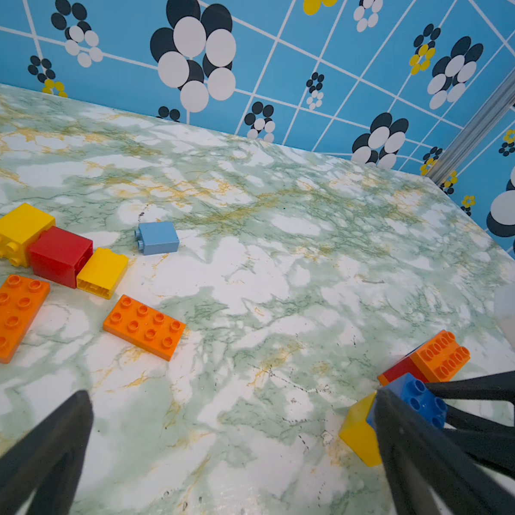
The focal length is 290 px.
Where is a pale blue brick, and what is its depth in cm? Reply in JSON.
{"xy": [158, 238], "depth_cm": 31.9}
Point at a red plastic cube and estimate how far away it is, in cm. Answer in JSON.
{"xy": [59, 256], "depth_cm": 24.9}
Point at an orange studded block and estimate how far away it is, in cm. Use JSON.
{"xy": [440, 356], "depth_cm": 27.6}
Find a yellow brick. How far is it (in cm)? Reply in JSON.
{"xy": [20, 232], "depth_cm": 25.2}
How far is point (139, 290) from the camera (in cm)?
28.7
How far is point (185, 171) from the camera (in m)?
0.452
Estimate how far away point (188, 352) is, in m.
0.261
